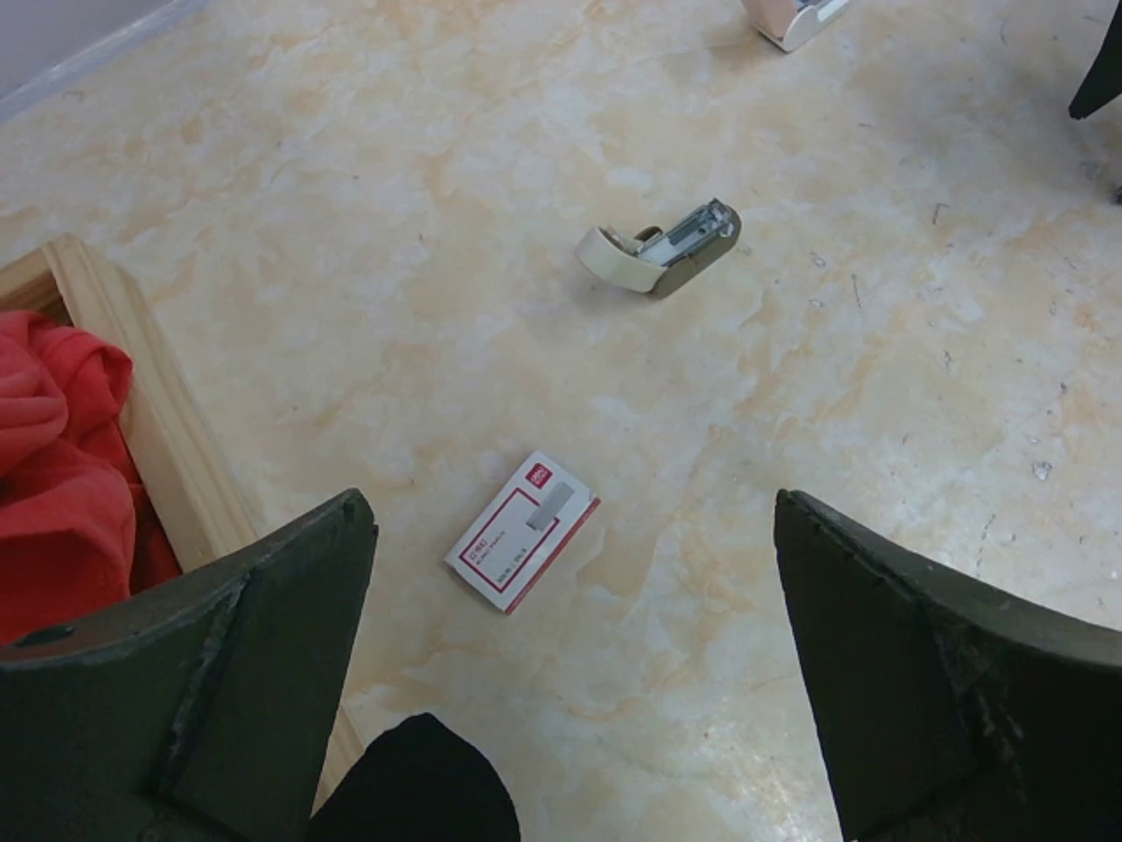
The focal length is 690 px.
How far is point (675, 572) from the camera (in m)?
0.316
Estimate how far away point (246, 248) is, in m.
0.392
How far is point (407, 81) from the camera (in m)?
0.418
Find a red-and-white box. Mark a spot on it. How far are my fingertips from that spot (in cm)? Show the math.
Where the fingertips would meet: pixel (574, 510), depth: about 14.9 cm
Red-and-white box: pixel (539, 509), depth: about 31.9 cm
Ahead = object depth - fingertip depth = 31.9 - 14.9 = 17.0 cm
Right of the fingertips: about -1.5 cm
Down from the fingertips: about 2.1 cm
Total distance = sqrt(ahead^2 + right^2 + down^2) = sqrt(17.0^2 + (-1.5)^2 + 2.1^2) = 17.2 cm
